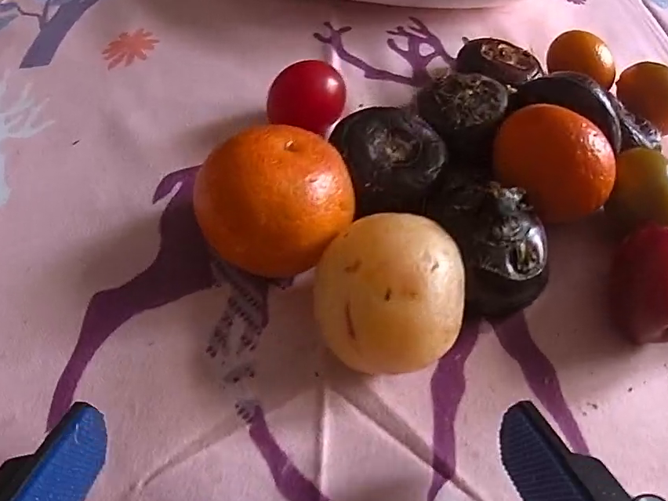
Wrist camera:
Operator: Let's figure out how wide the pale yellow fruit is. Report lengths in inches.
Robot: About 1.5 inches.
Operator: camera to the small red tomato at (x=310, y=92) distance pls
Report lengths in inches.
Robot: About 6.6 inches.
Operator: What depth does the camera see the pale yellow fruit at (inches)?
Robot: About 4.4 inches.
